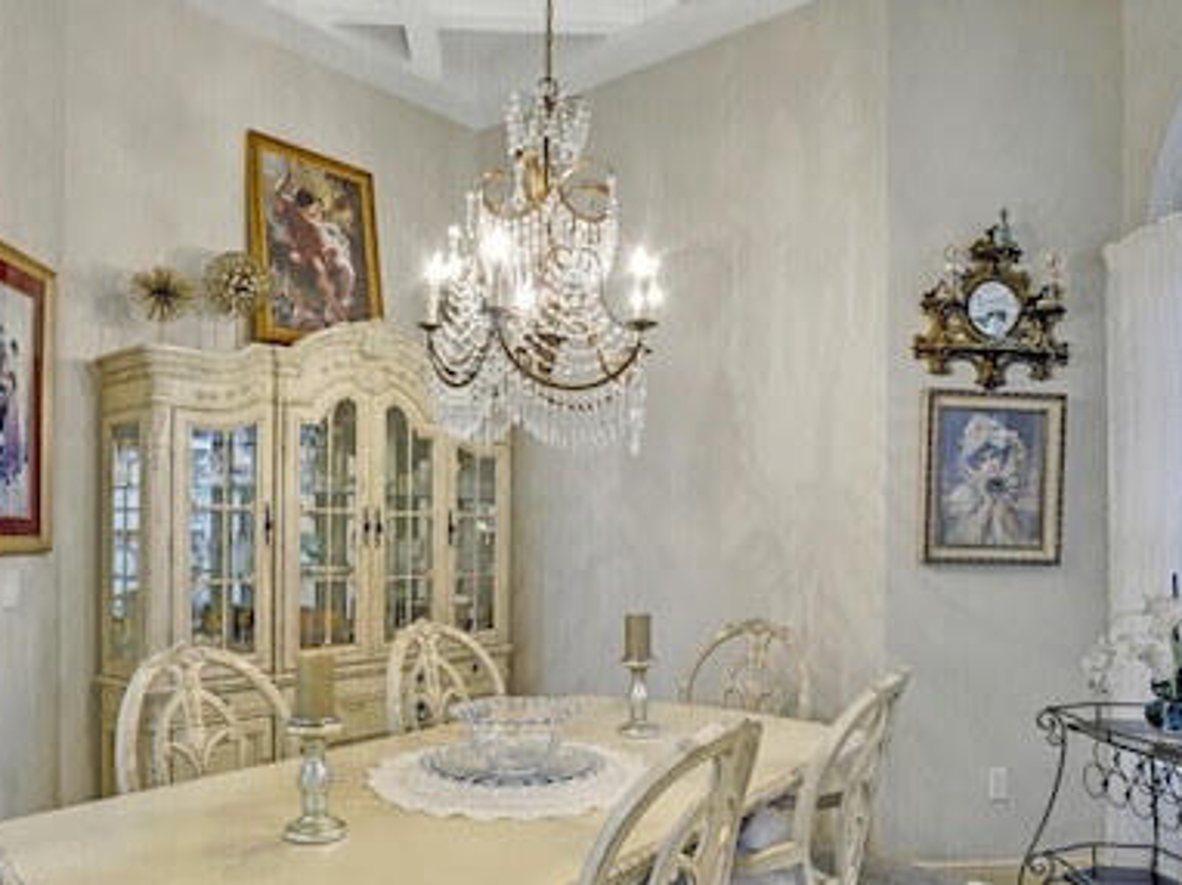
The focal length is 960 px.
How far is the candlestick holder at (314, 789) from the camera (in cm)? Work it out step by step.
Edges: (314, 719), (314, 846)
Actual size ≈ 23.6 cm
Size in the image = 846 - 719 = 127 px
Distance = focal length * actual size / size in the image = 960 * 23.6 / 127 = 178.4 cm
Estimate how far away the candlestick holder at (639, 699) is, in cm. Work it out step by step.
Edges: (636, 660), (639, 739)
Actual size ≈ 22.5 cm
Size in the image = sqrt((639 - 636)^2 + (739 - 660)^2) = 79 px
Distance = focal length * actual size / size in the image = 960 * 22.5 / 79 = 273.4 cm
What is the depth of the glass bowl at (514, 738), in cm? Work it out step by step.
Edges: (457, 714), (571, 714)
Actual size ≈ 26.4 cm
Size in the image = 571 - 457 = 114 px
Distance = focal length * actual size / size in the image = 960 * 26.4 / 114 = 222.3 cm
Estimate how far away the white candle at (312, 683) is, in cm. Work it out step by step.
Edges: (313, 651), (315, 724)
Actual size ≈ 12.8 cm
Size in the image = sqrt((315 - 313)^2 + (724 - 651)^2) = 73 px
Distance = focal length * actual size / size in the image = 960 * 12.8 / 73 = 168.3 cm
